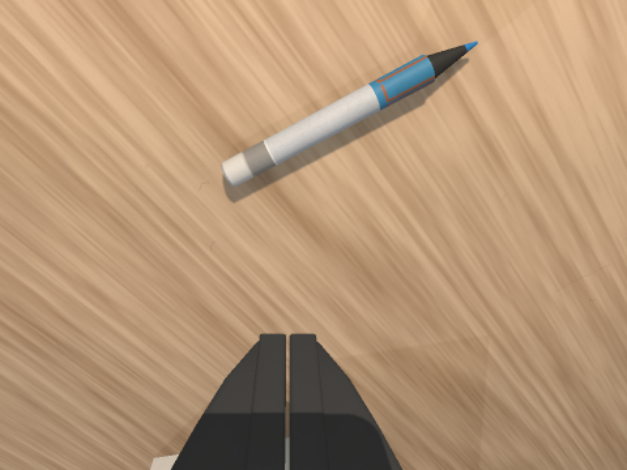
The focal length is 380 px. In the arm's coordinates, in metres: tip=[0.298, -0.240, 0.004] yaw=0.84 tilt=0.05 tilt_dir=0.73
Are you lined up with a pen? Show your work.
Pen: at (341, 114)
Where the gripper would land: (280, 236)
Gap right in the picture ≈ 0.023 m
Gap up in the picture ≈ 0.053 m
Picture right, in the arm's axes = (cos(yaw), sin(yaw)) = (cos(0.84), sin(0.84)) = (0.667, 0.745)
Picture up, in the arm's axes = (-sin(yaw), cos(yaw)) = (-0.745, 0.667)
Move = gap right × picture right + gap up × picture up = 0.023 × (0.667, 0.745) + 0.053 × (-0.745, 0.667) = (-0.024, 0.052) m
New position = tip + move = (0.298, -0.240) + (-0.024, 0.052) = (0.274, -0.188) m
Length of the move = √((-0.024)² + 0.052²) = 0.057 m
Lined up (within 0.02 m)? 0.057 ≥ 0.02, so no
